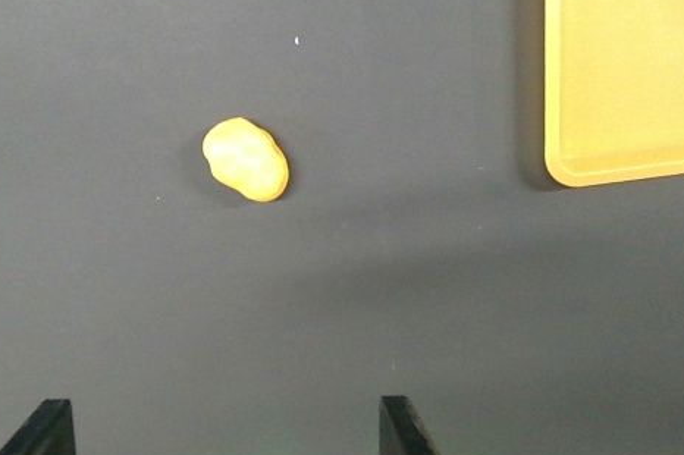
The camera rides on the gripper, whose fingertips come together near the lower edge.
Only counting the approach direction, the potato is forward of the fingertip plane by 398 millimeters.
